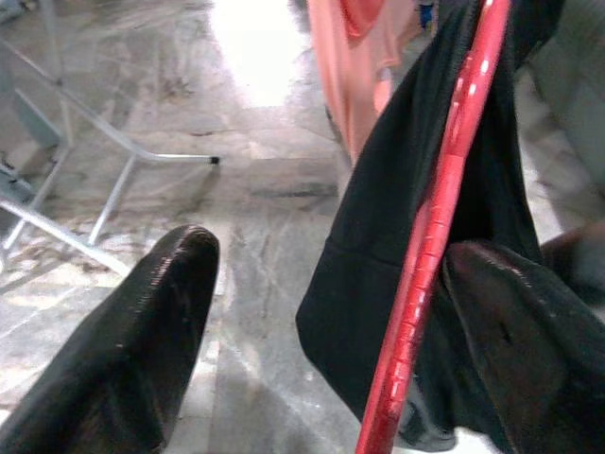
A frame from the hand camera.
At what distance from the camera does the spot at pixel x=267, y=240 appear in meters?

It's about 1.034 metres away.

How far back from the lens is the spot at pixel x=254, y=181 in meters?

Close to 1.169 metres.

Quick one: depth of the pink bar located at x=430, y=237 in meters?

Maybe 0.093 metres.

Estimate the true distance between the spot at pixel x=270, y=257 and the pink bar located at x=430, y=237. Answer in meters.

Looks like 0.922 metres.

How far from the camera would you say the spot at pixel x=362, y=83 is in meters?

It's about 0.743 metres away.

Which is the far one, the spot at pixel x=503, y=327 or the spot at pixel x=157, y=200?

The spot at pixel x=157, y=200 is farther.

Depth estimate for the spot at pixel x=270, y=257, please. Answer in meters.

Depth: 1.003 metres.

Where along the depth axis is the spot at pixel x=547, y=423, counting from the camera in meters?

Approximately 0.063 metres.

